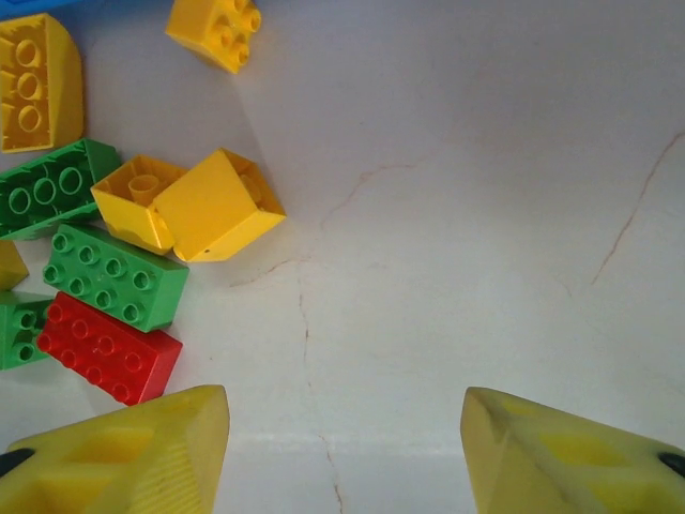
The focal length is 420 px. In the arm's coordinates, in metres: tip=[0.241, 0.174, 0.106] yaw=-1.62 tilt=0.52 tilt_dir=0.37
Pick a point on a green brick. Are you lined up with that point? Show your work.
Green brick: at (134, 284)
Going straight down, the gripper lands at: (393, 335)
Error right in the picture ≈ -0.114 m
Error up in the picture ≈ 0.020 m
Picture right, in the arm's axes = (cos(yaw), sin(yaw)) = (cos(-1.62), sin(-1.62)) = (-0.049, -0.999)
Picture up, in the arm's axes = (-sin(yaw), cos(yaw)) = (0.999, -0.049)
Move = error right × picture right + error up × picture up = -0.114 × (-0.049, -0.999) + 0.020 × (0.999, -0.049) = (0.026, 0.113) m
Goal = tip + move = (0.241, 0.174) + (0.026, 0.113) = (0.267, 0.287) m
Distance to move = √(0.026² + 0.113²) = 0.116 m
Lined up (within 0.02 m)? 0.116 ≥ 0.02, so no
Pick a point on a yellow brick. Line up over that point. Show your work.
Yellow brick: at (222, 203)
Going straight down, the gripper lands at: (393, 335)
Error right in the picture ≈ -0.065 m
Error up in the picture ≈ 0.055 m
Picture right, in the arm's axes = (cos(yaw), sin(yaw)) = (cos(-1.62), sin(-1.62)) = (-0.049, -0.999)
Picture up, in the arm's axes = (-sin(yaw), cos(yaw)) = (0.999, -0.049)
Move = error right × picture right + error up × picture up = -0.065 × (-0.049, -0.999) + 0.055 × (0.999, -0.049) = (0.058, 0.062) m
Goal = tip + move = (0.241, 0.174) + (0.058, 0.062) = (0.299, 0.236) m
Distance to move = √(0.058² + 0.062²) = 0.085 m
Already lined up (within 0.02 m)? 0.085 ≥ 0.02, so no
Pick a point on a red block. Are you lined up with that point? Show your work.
Red block: at (130, 363)
Going straight down, the gripper lands at: (393, 335)
Error right in the picture ≈ -0.118 m
Error up in the picture ≈ -0.016 m
Picture right, in the arm's axes = (cos(yaw), sin(yaw)) = (cos(-1.62), sin(-1.62)) = (-0.049, -0.999)
Picture up, in the arm's axes = (-sin(yaw), cos(yaw)) = (0.999, -0.049)
Move = error right × picture right + error up × picture up = -0.118 × (-0.049, -0.999) + (-0.016) × (0.999, -0.049) = (-0.010, 0.119) m
Goal = tip + move = (0.241, 0.174) + (-0.010, 0.119) = (0.231, 0.293) m
Distance to move = √((-0.010)² + 0.119²) = 0.119 m
Lined up (within 0.02 m)? 0.119 ≥ 0.02, so no
